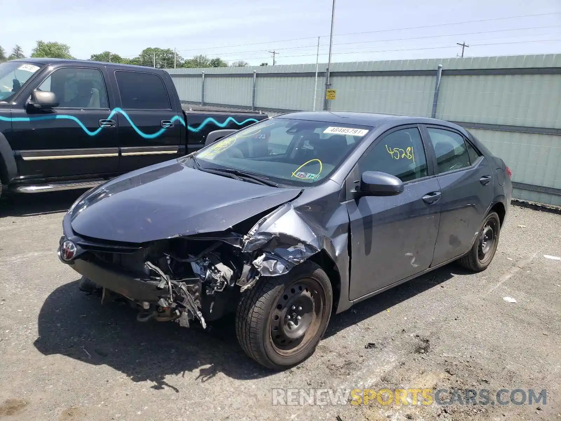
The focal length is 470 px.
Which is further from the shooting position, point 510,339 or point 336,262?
point 510,339

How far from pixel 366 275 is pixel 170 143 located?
192 inches

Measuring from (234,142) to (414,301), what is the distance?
7.62ft

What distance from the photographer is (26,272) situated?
14.7 feet

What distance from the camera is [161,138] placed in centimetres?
737

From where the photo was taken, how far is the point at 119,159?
22.7 feet

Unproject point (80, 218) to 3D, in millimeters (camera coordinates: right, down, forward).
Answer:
(-1379, 54, 3213)

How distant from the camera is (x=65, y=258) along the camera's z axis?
3.04 meters

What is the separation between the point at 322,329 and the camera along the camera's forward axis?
3.37 m

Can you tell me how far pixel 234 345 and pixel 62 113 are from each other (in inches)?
177

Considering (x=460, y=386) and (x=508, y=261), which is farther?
(x=508, y=261)

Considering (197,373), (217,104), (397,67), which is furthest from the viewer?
(217,104)

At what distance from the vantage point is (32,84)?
6121 mm

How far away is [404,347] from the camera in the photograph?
3.66 m

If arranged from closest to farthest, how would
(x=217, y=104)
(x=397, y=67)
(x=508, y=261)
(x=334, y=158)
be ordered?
(x=334, y=158) < (x=508, y=261) < (x=397, y=67) < (x=217, y=104)

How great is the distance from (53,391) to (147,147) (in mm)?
4927

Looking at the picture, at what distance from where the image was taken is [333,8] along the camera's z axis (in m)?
16.3

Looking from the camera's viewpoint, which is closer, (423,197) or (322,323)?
(322,323)

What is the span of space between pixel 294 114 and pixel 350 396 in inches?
109

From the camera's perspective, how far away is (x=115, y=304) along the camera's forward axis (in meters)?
3.63

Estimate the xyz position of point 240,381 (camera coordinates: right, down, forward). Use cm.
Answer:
(-26, 112, 304)

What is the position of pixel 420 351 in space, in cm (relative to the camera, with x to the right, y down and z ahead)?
(108, 109, 362)

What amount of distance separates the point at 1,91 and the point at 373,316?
18.3 ft
